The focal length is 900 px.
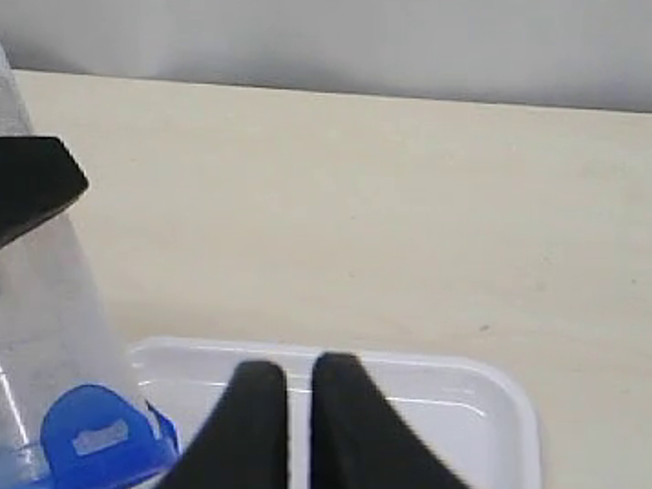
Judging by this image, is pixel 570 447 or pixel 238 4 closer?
pixel 570 447

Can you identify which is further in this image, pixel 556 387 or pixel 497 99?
pixel 497 99

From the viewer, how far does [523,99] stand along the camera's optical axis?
1.792 ft

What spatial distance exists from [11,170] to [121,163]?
11.18 inches

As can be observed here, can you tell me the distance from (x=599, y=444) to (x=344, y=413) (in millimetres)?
312

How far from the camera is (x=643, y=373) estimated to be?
0.405 m

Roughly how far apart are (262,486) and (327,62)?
49.1 centimetres

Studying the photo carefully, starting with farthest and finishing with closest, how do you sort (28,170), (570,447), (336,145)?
1. (336,145)
2. (570,447)
3. (28,170)

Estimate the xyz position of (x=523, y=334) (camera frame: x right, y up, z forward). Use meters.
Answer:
(0.090, -0.041, 0.421)

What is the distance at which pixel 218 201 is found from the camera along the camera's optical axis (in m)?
0.492

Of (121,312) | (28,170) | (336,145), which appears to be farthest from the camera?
(336,145)

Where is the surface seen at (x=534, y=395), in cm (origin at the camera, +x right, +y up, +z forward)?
(8.9, -6.5, 40.0)

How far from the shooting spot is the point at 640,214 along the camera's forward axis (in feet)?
1.537

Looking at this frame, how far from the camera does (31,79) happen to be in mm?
579

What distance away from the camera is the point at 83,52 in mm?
588

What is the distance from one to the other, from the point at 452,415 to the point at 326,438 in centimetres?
30.8

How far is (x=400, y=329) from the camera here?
42.7 centimetres

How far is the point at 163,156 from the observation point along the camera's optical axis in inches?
20.50

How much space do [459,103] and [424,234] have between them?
0.109 meters

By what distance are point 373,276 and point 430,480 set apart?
365 mm

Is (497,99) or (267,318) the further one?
(497,99)

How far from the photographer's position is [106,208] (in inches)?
19.38

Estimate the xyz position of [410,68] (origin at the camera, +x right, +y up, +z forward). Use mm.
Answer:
(51, 107, 546)
